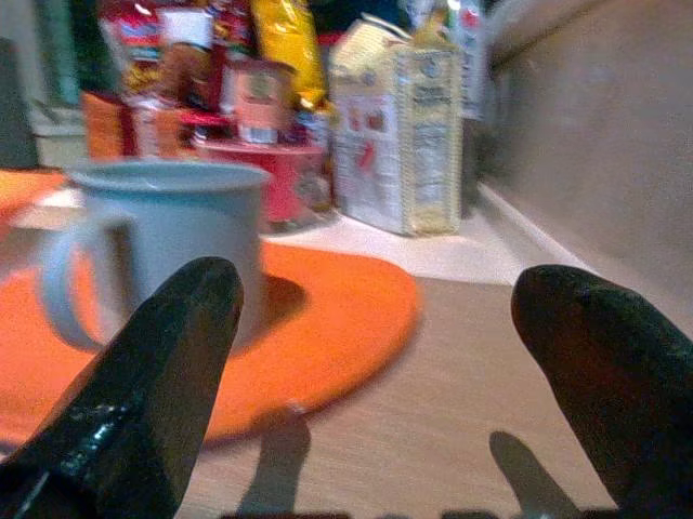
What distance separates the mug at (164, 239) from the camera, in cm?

About 16.1 cm.

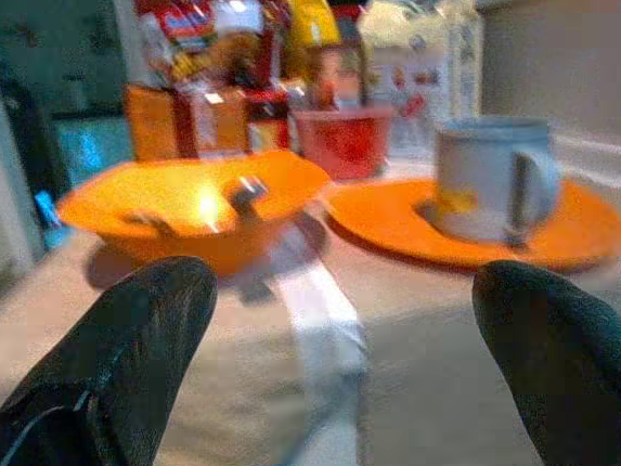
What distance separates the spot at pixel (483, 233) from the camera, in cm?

About 31.2 cm.

